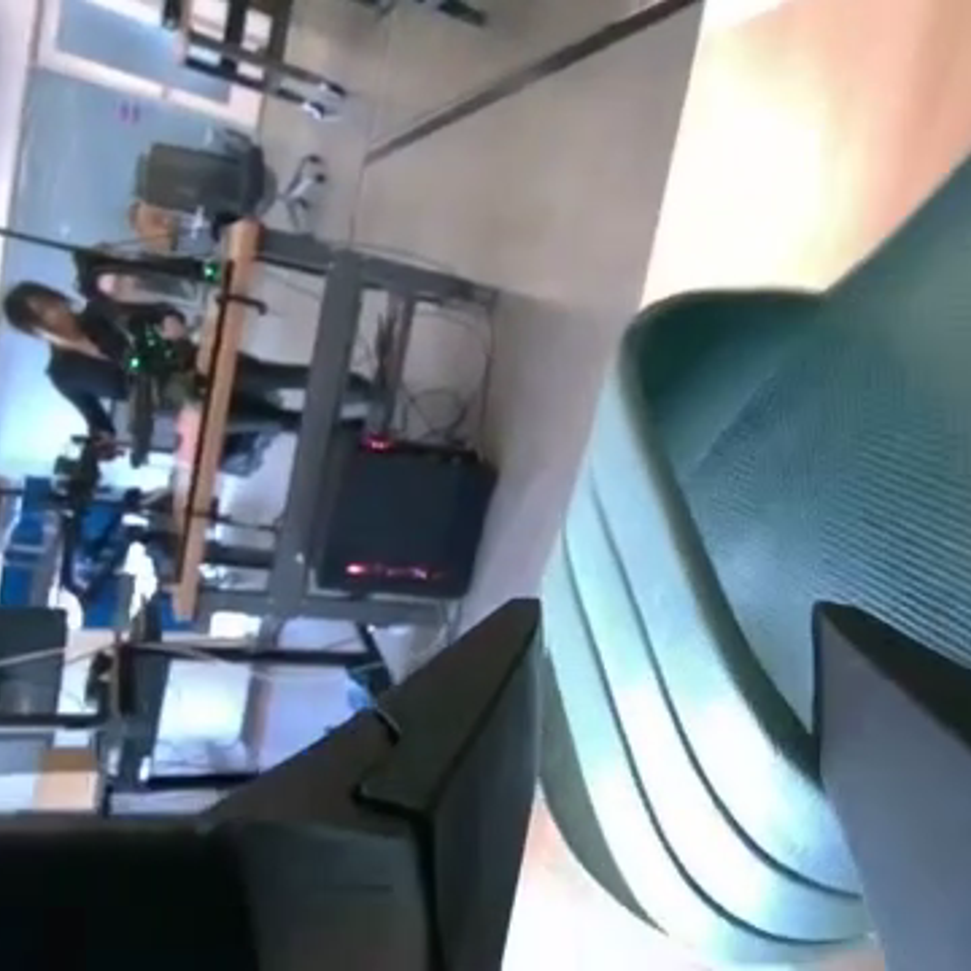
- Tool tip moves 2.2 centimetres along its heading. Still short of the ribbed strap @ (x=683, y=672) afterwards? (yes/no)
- No.
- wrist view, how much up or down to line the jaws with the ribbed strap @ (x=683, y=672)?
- Down by 1.0 centimetres.
